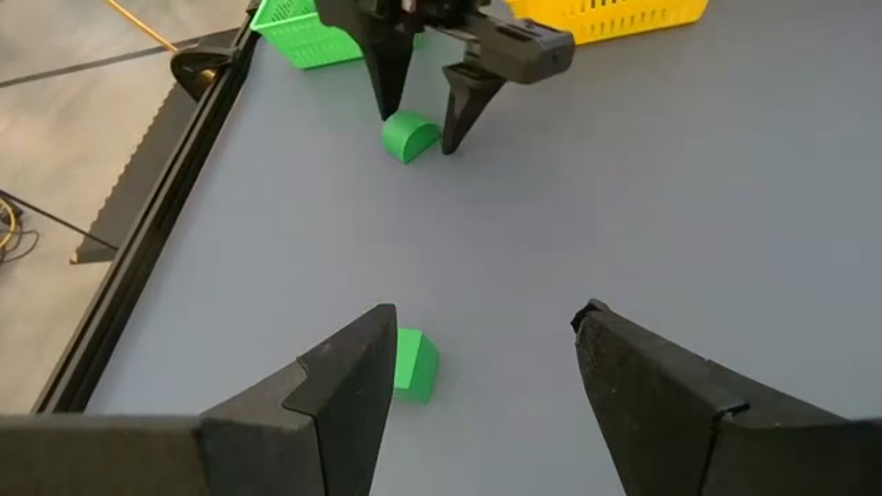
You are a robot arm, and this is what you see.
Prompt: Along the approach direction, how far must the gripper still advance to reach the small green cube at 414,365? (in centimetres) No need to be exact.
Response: 9 cm

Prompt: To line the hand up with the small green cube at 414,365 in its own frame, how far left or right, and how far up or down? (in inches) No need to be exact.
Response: Left by 1 in, then down by 3 in

